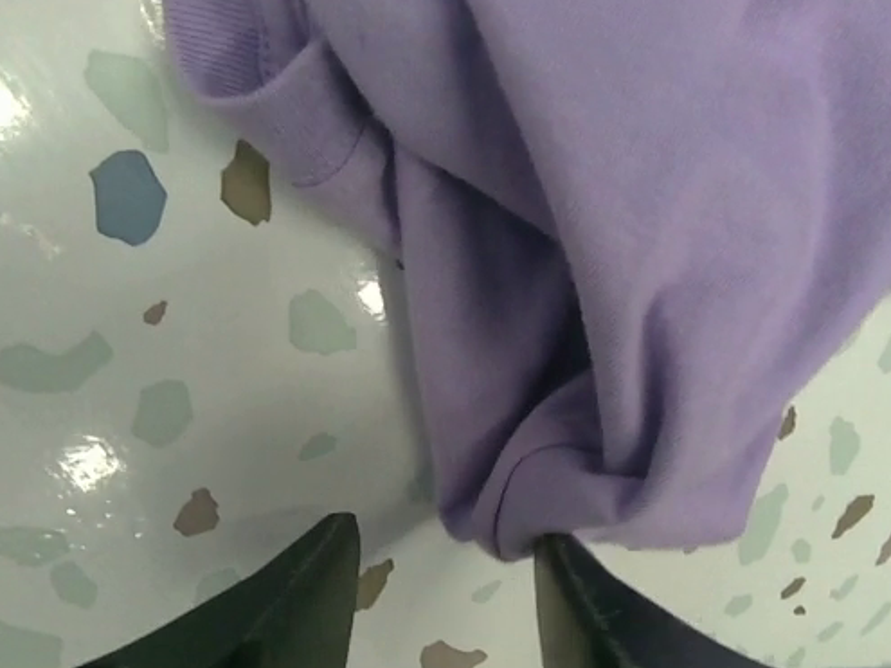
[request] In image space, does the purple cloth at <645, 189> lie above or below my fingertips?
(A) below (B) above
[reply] (B)
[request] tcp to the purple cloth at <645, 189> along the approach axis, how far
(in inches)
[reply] 0.3 inches
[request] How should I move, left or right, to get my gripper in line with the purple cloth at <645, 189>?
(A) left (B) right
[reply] (B)
